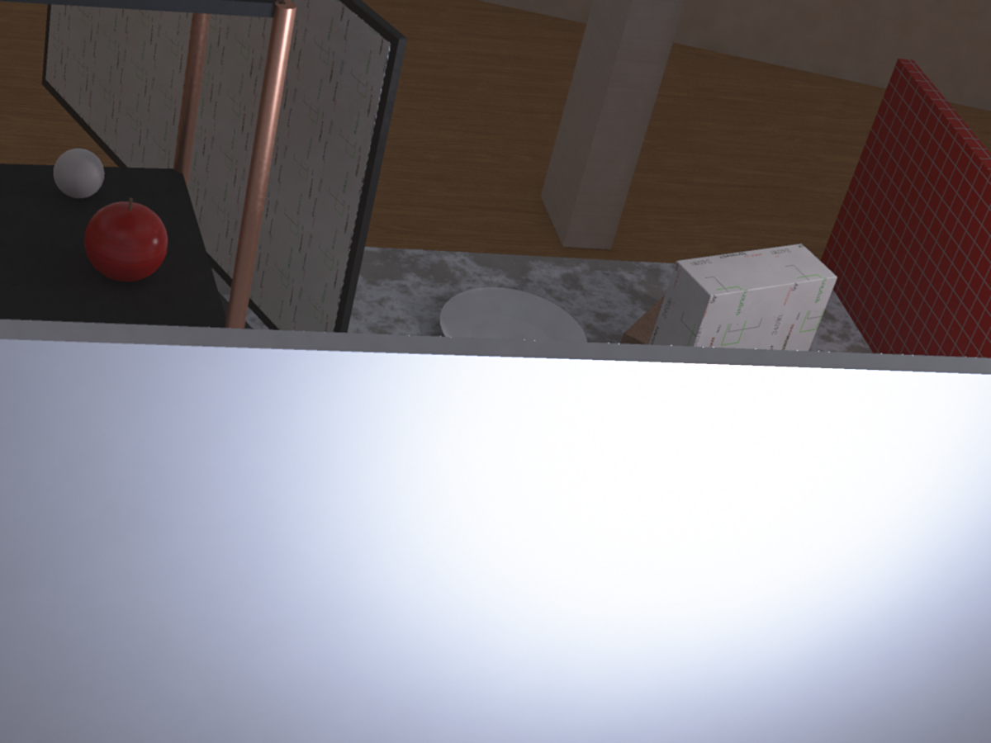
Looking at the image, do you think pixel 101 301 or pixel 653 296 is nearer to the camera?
pixel 101 301

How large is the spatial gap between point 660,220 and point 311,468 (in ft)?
8.278

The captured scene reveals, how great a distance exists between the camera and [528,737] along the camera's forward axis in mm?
1405

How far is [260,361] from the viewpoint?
1116 millimetres

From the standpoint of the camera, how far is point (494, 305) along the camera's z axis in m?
1.963

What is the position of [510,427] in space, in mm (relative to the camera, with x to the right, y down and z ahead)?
(10, 37, 1198)

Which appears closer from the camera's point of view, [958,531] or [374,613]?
[374,613]

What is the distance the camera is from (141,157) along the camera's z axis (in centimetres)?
175.1

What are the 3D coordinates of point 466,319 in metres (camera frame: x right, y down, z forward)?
(-0.032, -0.056, 1.933)

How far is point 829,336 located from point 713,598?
0.790 m

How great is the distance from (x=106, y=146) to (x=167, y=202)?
1.193 ft

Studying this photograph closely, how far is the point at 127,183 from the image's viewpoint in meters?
1.485

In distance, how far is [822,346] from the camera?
6.757 feet

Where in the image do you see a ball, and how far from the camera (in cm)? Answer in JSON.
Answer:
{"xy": [78, 173], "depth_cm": 142.5}

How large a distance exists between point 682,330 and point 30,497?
778 mm

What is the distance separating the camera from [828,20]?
4291mm

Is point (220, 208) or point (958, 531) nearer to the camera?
point (958, 531)

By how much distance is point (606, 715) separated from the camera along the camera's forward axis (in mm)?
1409
